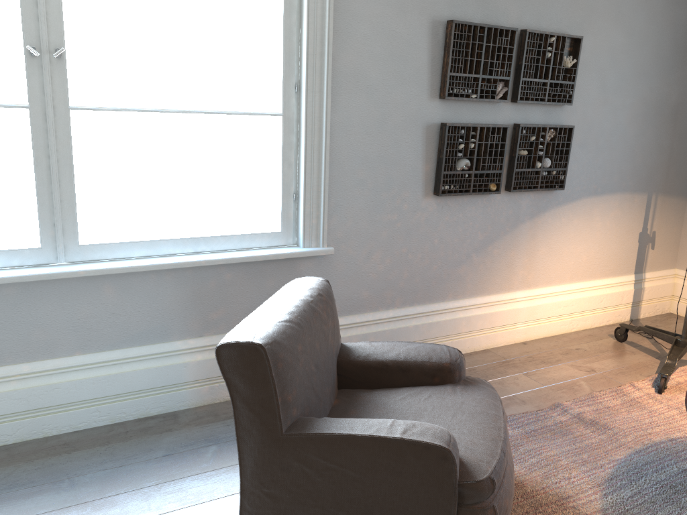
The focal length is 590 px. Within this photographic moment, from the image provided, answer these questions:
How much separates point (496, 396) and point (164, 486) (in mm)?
1361

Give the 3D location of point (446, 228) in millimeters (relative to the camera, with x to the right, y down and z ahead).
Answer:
(619, -152, 3579)

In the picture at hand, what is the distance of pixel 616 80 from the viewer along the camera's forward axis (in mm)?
3981

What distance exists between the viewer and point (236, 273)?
3.01 m

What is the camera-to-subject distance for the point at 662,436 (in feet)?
9.25

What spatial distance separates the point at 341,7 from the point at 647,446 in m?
2.55

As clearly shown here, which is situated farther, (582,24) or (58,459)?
(582,24)

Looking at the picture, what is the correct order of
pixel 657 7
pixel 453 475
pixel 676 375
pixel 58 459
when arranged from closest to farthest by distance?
1. pixel 453 475
2. pixel 58 459
3. pixel 676 375
4. pixel 657 7

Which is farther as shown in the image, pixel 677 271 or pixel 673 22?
pixel 677 271

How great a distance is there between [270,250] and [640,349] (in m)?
2.63

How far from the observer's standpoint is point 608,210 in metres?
4.24

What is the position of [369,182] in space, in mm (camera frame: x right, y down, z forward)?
(141, -388, 3255)

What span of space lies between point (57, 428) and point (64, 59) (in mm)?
1630

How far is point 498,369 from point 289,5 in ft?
7.73

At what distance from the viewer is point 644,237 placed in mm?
4495

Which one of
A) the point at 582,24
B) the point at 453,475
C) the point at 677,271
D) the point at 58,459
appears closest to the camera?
the point at 453,475

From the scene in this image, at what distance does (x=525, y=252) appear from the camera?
3937mm

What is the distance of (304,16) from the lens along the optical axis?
9.47 ft

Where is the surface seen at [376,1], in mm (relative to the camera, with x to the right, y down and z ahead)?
(170, -1291, 3040)

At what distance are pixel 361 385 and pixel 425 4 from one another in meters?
2.04

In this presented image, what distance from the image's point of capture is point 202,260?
2840 mm

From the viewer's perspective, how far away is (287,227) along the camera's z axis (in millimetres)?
3124

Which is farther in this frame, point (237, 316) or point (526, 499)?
point (237, 316)
